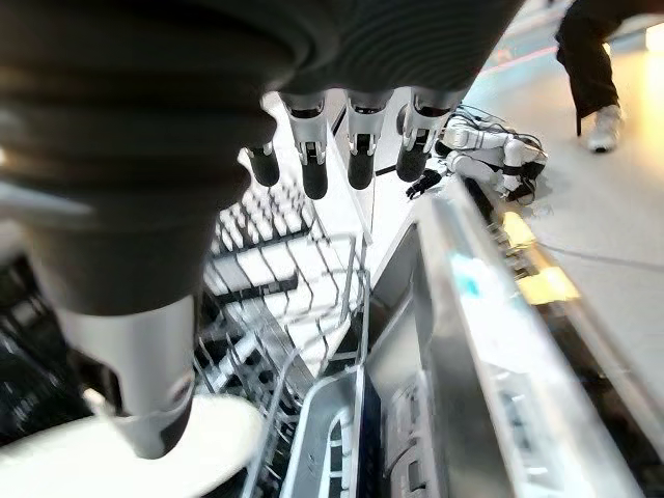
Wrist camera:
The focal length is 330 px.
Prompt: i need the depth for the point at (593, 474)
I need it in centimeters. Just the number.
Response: 15.1

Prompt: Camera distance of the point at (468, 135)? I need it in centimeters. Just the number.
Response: 111.4

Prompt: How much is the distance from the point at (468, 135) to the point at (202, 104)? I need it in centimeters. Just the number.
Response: 126.0

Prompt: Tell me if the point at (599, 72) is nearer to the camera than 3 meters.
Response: yes

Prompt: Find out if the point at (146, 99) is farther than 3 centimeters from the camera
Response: yes

